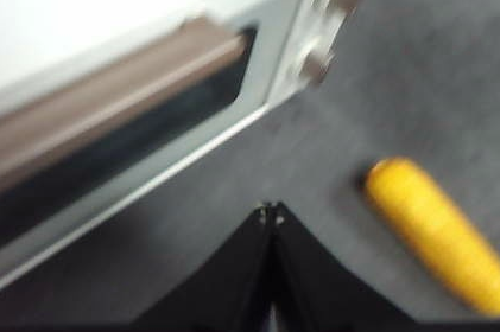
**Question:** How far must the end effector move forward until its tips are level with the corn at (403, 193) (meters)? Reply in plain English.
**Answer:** Looks like 0.251 metres.

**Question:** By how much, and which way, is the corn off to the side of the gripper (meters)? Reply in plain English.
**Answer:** From here, 0.097 metres right.

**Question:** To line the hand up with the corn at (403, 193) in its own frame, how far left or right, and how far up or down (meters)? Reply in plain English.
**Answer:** It's 0.097 metres right and 0.127 metres down in the gripper's frame.

